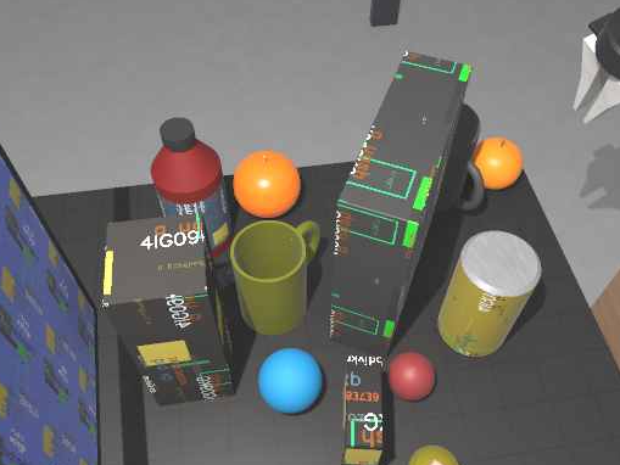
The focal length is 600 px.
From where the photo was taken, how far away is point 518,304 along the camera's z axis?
0.50 metres

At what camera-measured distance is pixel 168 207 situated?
58.0cm

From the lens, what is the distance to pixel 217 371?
0.51 meters

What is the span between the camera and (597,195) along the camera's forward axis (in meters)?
1.62

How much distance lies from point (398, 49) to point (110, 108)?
0.94m

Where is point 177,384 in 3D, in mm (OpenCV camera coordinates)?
(-114, 130, 517)

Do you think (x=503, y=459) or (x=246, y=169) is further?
(x=246, y=169)

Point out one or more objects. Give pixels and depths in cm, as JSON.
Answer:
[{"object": "ball", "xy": [411, 376], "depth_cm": 52.4}, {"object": "mug", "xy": [273, 259], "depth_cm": 60.0}, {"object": "box", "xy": [169, 307], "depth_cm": 41.4}]

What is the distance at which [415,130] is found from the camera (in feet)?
1.50

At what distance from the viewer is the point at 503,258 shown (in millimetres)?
500

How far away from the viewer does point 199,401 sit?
55.4cm

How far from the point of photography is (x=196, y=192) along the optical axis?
559mm

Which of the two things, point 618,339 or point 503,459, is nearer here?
point 503,459

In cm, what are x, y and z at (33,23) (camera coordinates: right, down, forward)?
(-95.0, -71.8, 208.0)

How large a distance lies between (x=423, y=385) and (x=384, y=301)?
0.09 metres

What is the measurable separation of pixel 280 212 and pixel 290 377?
0.673ft

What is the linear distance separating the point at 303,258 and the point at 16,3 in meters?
2.10

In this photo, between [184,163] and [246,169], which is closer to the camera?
[184,163]
